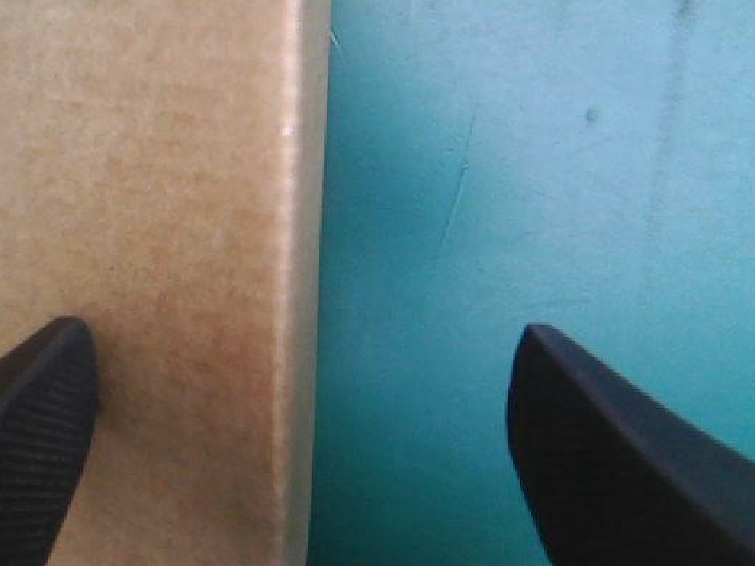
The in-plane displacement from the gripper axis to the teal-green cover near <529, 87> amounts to 6.4 cm right and 2.7 cm up.
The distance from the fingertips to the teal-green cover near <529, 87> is 11.8 cm.
